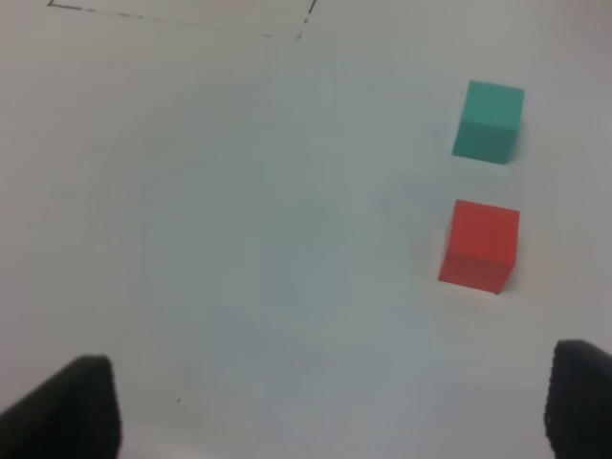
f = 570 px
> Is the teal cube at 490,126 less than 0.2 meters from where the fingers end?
no
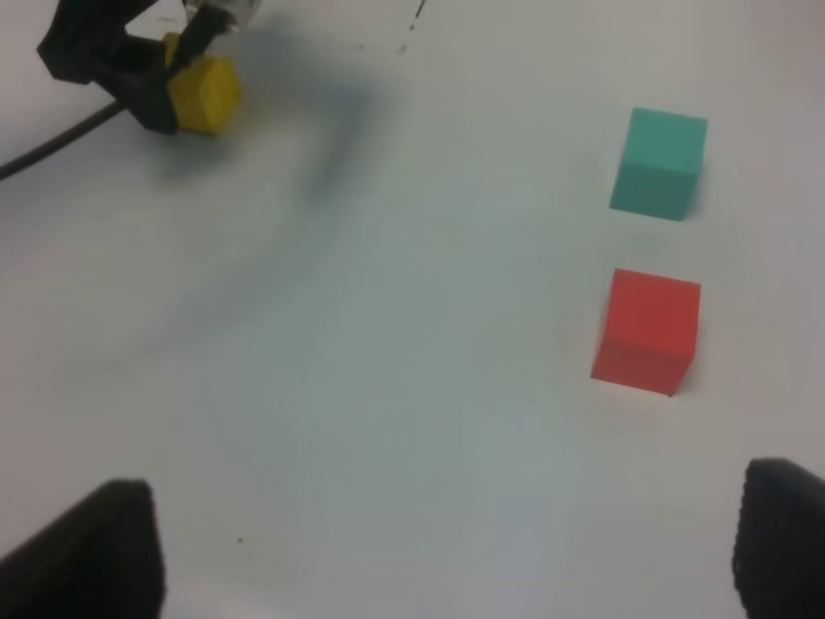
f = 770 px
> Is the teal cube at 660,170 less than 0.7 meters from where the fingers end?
yes
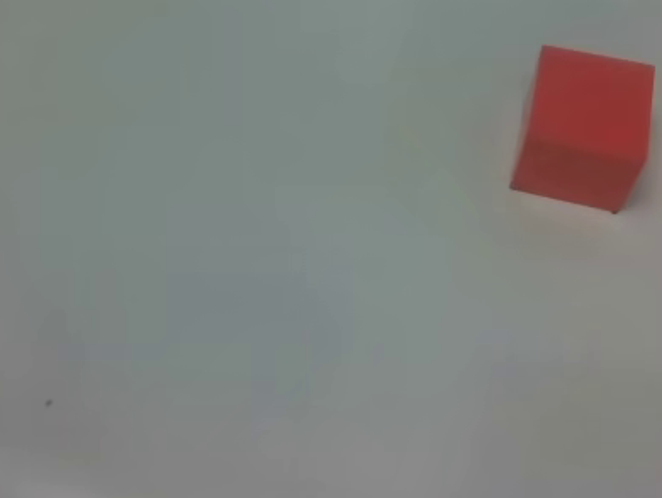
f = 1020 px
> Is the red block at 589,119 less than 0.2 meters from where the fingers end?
no
